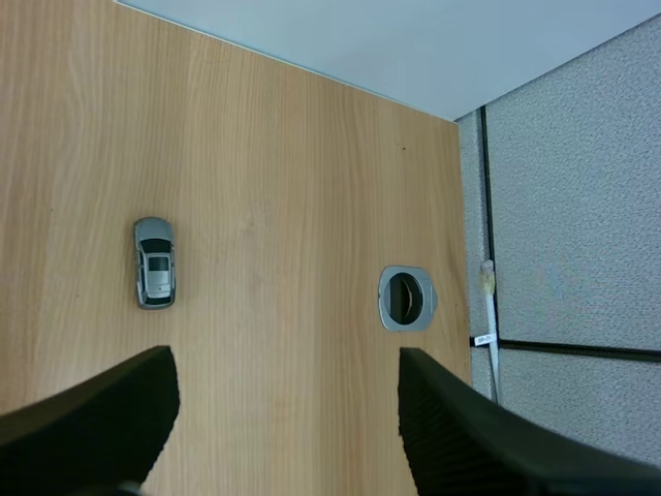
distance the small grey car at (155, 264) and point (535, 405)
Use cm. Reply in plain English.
It comes to 39.0cm.
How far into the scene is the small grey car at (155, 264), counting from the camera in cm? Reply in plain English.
Estimated at 28.5cm.
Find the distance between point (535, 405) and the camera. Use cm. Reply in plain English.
Roughly 41.1cm from the viewpoint.
